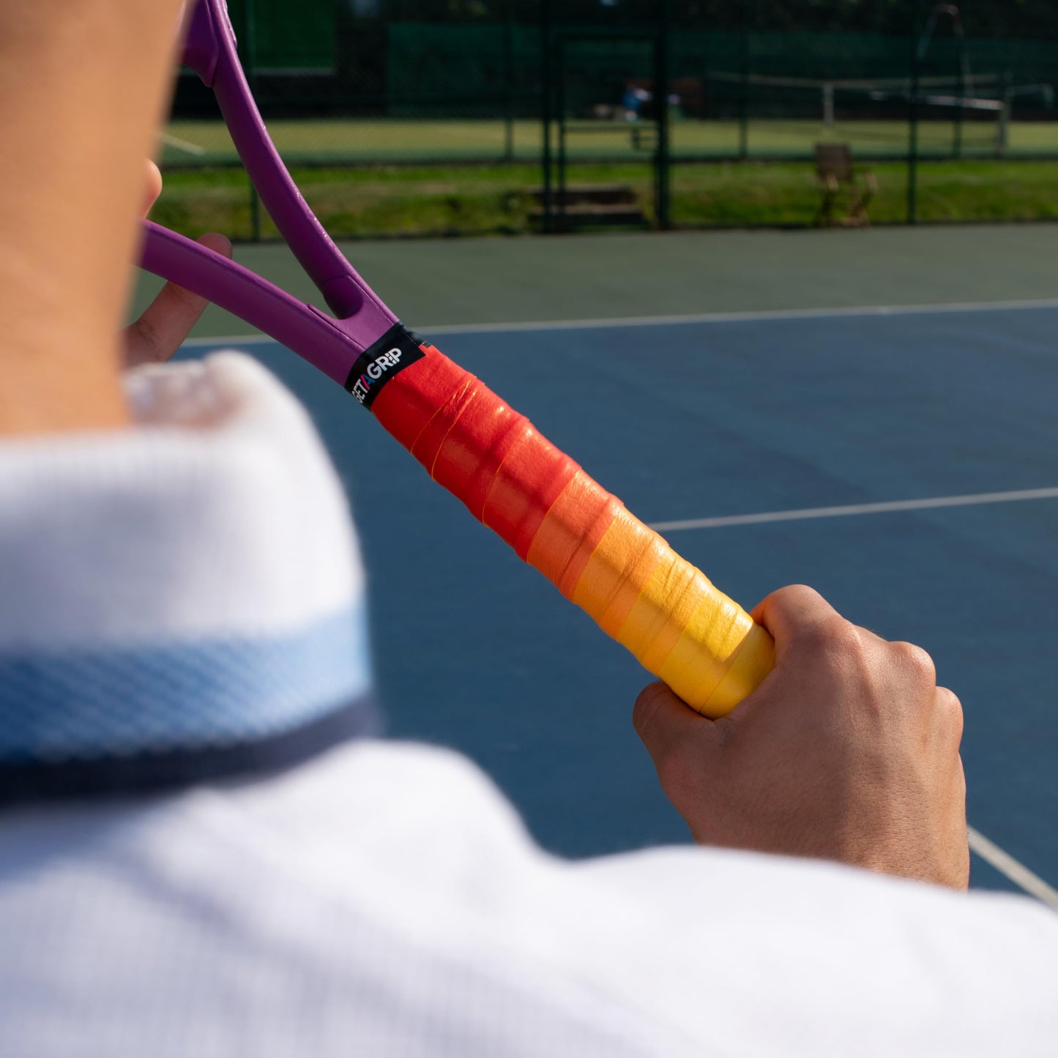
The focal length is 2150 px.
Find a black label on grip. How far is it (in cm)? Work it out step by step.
Location: (382, 363)
Endpoints: (352, 395), (411, 333)
Size in the image = sqrt((411 - 352)^2 + (395 - 333)^2) = 86 px
Actual size: about 2.7 cm
Depth = focal length * actual size / size in the image = 2150 * 2.7 / 86 = 67.5 cm
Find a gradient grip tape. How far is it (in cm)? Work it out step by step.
Location: (575, 532)
Endpoints: (397, 373), (753, 687)
Size in the image = sqrt((753 - 397)^2 + (687 - 373)^2) = 475 px
Actual size: about 14.4 cm
Depth = focal length * actual size / size in the image = 2150 * 14.4 / 475 = 65.2 cm
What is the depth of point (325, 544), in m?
0.349
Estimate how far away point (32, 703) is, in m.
0.334
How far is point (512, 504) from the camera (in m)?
0.651
